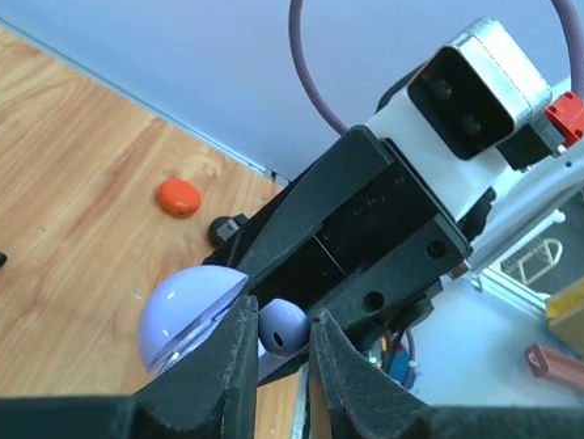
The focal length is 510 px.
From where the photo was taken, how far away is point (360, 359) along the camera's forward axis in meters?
0.10

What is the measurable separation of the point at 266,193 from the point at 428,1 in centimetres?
31.8

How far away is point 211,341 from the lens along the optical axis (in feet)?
0.35

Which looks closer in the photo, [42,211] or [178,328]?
[178,328]

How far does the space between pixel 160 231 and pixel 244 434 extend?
0.48 meters

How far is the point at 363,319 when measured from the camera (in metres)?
0.20

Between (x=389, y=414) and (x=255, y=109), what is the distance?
0.73 metres

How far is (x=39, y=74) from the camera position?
0.62 metres

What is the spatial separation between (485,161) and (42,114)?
1.682 feet

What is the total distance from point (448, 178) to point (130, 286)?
0.34 m

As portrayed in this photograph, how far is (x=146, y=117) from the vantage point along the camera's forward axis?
2.208ft

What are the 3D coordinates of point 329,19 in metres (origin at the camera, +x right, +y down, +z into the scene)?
(0.049, -0.262, 0.686)

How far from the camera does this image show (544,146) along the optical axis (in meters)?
0.20

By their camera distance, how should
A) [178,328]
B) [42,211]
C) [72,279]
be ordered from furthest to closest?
[42,211] > [72,279] > [178,328]

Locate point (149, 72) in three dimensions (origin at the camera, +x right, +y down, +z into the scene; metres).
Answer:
(-0.208, -0.214, 0.758)

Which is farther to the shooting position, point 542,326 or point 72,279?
point 542,326

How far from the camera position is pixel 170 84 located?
2.507ft

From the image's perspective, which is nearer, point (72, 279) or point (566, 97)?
point (566, 97)

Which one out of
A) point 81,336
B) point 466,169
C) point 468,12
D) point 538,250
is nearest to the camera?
point 466,169

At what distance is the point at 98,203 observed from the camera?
1.718ft

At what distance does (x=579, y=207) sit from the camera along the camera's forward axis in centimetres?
458.1

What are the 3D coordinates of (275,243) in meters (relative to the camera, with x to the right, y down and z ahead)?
(-0.006, 0.009, 0.201)
